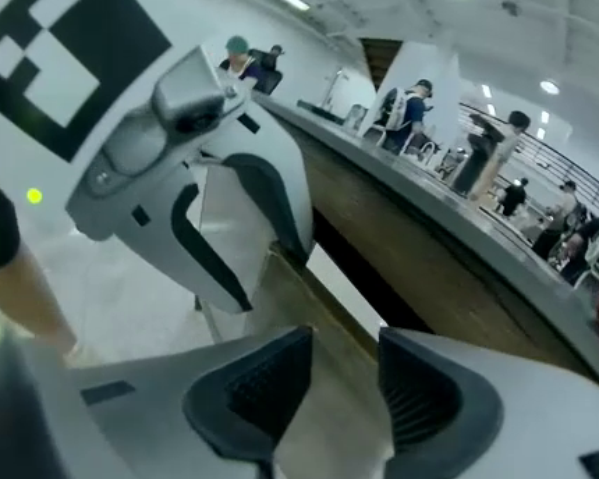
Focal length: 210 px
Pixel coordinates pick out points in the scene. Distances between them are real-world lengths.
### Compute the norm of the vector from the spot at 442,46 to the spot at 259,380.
430.9 cm.

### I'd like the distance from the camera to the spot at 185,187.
10.4 cm.

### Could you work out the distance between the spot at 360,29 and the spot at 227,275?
533.1 cm.

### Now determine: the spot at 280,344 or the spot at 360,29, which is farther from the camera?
The spot at 360,29.

